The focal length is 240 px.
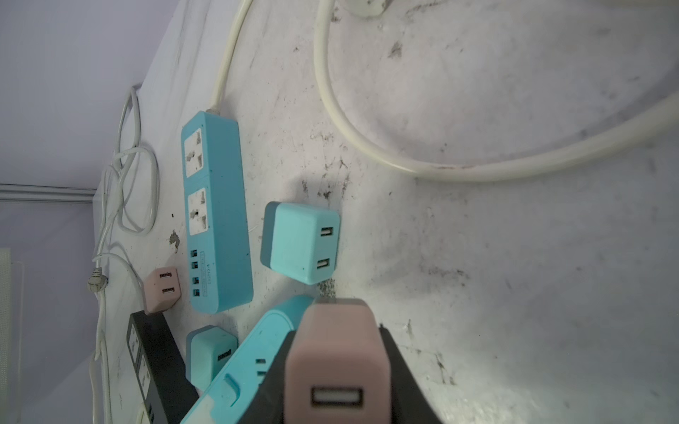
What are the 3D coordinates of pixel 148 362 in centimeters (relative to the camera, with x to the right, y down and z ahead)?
(-21.4, 16.9, 27.4)

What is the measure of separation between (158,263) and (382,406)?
0.395 metres

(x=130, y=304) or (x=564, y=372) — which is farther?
(x=130, y=304)

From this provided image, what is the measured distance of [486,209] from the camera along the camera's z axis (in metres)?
0.106

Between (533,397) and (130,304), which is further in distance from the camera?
(130,304)

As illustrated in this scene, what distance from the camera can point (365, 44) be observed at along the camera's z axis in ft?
0.474

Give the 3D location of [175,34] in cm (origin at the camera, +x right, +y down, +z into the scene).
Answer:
(-21.3, -21.3, 32.0)

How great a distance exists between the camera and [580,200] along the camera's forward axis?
0.088 m

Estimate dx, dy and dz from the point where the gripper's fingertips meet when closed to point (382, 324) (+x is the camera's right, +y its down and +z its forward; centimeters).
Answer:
(2.8, 1.2, 4.0)

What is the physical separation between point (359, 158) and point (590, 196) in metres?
0.100

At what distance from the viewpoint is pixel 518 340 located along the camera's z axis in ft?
0.321

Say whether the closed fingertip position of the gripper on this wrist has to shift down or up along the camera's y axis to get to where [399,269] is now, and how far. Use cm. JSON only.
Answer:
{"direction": "up", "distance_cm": 1.8}

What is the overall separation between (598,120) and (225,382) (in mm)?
220

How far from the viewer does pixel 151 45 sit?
1.286ft

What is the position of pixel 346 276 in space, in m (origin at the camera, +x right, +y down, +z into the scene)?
(0.007, 0.042, 0.149)

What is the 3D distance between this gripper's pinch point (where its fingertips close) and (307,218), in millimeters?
61

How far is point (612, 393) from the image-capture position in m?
0.082

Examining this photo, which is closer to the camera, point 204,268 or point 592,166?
point 592,166

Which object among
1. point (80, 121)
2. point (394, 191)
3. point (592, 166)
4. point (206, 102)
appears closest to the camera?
point (592, 166)

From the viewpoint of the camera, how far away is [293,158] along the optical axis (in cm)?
18.0

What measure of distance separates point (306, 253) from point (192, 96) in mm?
263

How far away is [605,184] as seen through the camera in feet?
0.277

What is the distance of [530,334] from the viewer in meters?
0.096

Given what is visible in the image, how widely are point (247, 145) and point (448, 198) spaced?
0.571ft

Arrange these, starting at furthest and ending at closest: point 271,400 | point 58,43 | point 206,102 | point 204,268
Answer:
point 58,43 > point 206,102 > point 204,268 > point 271,400

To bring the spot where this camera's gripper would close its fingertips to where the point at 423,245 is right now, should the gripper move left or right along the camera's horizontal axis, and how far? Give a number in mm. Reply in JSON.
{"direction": "right", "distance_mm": 46}

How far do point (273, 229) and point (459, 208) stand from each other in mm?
104
